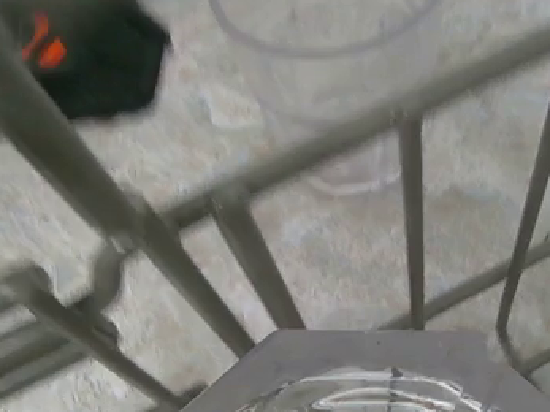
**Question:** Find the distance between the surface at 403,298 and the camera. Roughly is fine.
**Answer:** About 10 inches

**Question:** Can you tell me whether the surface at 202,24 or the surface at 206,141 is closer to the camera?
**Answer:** The surface at 206,141

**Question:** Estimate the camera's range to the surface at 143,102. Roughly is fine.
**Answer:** About 4 inches

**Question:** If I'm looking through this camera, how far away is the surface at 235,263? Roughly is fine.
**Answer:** About 11 inches

